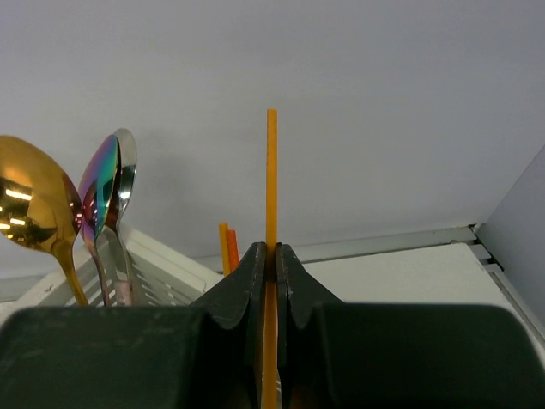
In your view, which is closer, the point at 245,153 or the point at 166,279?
the point at 166,279

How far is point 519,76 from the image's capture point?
0.291 m

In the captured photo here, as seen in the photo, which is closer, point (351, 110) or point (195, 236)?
point (351, 110)

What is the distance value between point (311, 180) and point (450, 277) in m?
0.192

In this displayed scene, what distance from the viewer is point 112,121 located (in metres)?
0.248

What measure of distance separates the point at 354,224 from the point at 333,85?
18.3 cm

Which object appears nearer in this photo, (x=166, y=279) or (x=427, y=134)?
(x=166, y=279)

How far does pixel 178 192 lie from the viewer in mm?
309

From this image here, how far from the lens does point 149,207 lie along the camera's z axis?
314 mm

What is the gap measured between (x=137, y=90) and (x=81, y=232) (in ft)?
0.347

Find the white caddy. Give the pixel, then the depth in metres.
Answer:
(162, 270), 0.200 metres

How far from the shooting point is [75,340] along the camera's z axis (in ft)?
0.104

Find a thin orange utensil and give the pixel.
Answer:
[271,171]

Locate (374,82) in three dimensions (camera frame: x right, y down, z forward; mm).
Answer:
(81, -97, 268)

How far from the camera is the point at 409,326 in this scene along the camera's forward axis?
32mm

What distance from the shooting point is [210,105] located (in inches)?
10.02

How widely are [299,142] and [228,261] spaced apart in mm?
156

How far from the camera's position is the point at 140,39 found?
21.2cm

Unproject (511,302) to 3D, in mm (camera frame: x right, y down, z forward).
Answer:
(270, 111, 381)
